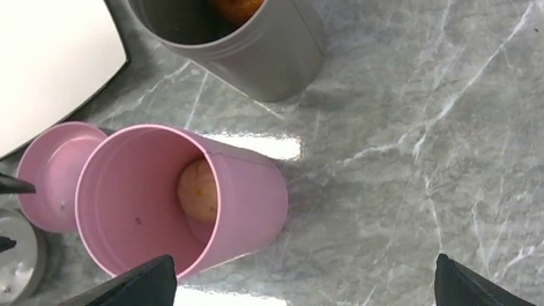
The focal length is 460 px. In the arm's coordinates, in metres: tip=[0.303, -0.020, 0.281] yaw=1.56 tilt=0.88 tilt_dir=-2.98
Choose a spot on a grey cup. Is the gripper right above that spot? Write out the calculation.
Grey cup: pixel (223, 16)
Spot straight below the gripper: (376, 226)
Error right in the image: about -0.128 m
Error up in the image: about 0.184 m
Image right, in the arm's axes = (cos(yaw), sin(yaw)) = (cos(1.56), sin(1.56)) = (0.011, 1.000)
Image up, in the arm's axes = (-sin(yaw), cos(yaw)) = (-1.000, 0.011)
Move = error right * image right + error up * image up = -0.128 * (0.011, 1.000) + 0.184 * (-1.000, 0.011) = (-0.185, -0.126) m
Target = tip + move = (0.303, -0.020) + (-0.185, -0.126) = (0.118, -0.146) m
Distance to move = sqrt((-0.185)^2 + (-0.126)^2) = 0.224 m
Lined up (within 0.02 m)? 0.224 >= 0.02, so no
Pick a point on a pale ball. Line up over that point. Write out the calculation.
Pale ball: pixel (199, 191)
Spot straight below the gripper: (376, 226)
Error right in the image: about -0.155 m
Error up in the image: about 0.032 m
Image right, in the arm's axes = (cos(yaw), sin(yaw)) = (cos(1.56), sin(1.56)) = (0.011, 1.000)
Image up, in the arm's axes = (-sin(yaw), cos(yaw)) = (-1.000, 0.011)
Move = error right * image right + error up * image up = -0.155 * (0.011, 1.000) + 0.032 * (-1.000, 0.011) = (-0.034, -0.155) m
Target = tip + move = (0.303, -0.020) + (-0.034, -0.155) = (0.269, -0.175) m
Distance to move = sqrt((-0.034)^2 + (-0.155)^2) = 0.159 m
Lined up before moving (within 0.02 m)? 0.159 >= 0.02, so no
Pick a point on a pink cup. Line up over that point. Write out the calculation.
Pink cup: pixel (171, 207)
Spot straight below the gripper: (376, 226)
Error right in the image: about -0.180 m
Error up in the image: about 0.017 m
Image right, in the arm's axes = (cos(yaw), sin(yaw)) = (cos(1.56), sin(1.56)) = (0.011, 1.000)
Image up, in the arm's axes = (-sin(yaw), cos(yaw)) = (-1.000, 0.011)
Move = error right * image right + error up * image up = -0.180 * (0.011, 1.000) + 0.017 * (-1.000, 0.011) = (-0.019, -0.180) m
Target = tip + move = (0.303, -0.020) + (-0.019, -0.180) = (0.284, -0.200) m
Distance to move = sqrt((-0.019)^2 + (-0.180)^2) = 0.181 m
Lined up before moving (within 0.02 m)? 0.181 >= 0.02, so no
